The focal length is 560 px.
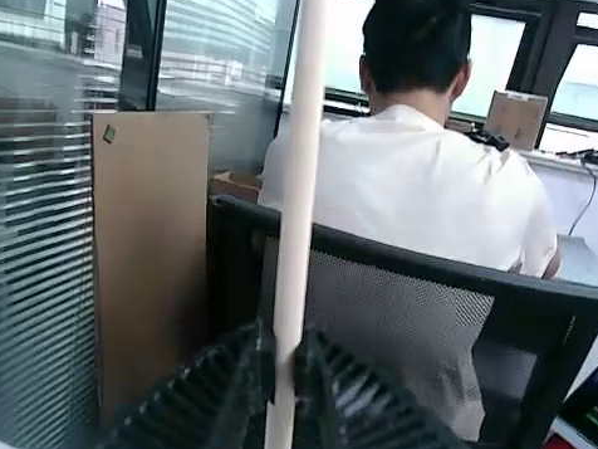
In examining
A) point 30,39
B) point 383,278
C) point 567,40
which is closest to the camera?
point 383,278

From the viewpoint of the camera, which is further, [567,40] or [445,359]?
[567,40]

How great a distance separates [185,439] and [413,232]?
0.71m

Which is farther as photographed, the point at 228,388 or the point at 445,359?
the point at 445,359

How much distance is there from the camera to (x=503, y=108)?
74.82 inches

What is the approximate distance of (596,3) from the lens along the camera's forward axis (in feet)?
5.81

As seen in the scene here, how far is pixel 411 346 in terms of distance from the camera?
67.6 cm

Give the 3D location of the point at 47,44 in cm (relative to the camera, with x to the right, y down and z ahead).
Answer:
(-47.4, -33.7, 109.1)

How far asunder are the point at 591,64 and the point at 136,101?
1458mm

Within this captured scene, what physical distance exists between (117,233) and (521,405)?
3.045ft

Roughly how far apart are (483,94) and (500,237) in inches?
53.26

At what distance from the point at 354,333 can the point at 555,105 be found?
1.56 m

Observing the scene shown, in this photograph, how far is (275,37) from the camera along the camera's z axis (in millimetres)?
1949

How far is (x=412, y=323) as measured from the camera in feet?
2.18

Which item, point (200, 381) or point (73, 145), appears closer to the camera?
point (200, 381)

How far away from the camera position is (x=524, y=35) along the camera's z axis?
1908mm

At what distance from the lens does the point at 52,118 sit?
1.13m

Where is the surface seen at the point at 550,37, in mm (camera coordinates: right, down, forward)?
(824, -611, 1874)

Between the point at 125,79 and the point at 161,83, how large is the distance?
5.55 inches

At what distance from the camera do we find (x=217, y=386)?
0.350 feet

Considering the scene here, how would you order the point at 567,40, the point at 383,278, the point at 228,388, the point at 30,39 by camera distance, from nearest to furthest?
the point at 228,388, the point at 383,278, the point at 30,39, the point at 567,40

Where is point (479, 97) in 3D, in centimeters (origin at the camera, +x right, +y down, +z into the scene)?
(63.0, -44.3, 199.4)

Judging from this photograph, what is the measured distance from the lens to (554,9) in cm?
185.7
